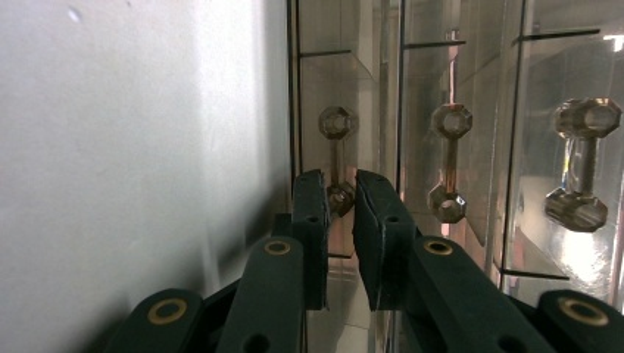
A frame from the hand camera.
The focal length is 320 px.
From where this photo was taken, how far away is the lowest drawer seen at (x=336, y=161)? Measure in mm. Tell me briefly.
About 96 mm.
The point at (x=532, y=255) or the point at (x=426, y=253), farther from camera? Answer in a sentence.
That would be the point at (x=532, y=255).
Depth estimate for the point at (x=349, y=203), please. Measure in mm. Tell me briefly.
Approximately 94 mm.
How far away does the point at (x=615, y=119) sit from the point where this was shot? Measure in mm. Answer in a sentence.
It's about 79 mm away.
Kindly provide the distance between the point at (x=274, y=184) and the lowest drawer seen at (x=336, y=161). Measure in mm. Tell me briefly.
Estimated: 22 mm.
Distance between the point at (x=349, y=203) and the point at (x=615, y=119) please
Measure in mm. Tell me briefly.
About 69 mm, straight-line.
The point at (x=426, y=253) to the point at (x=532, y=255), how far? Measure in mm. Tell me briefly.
Around 60 mm, point to point.
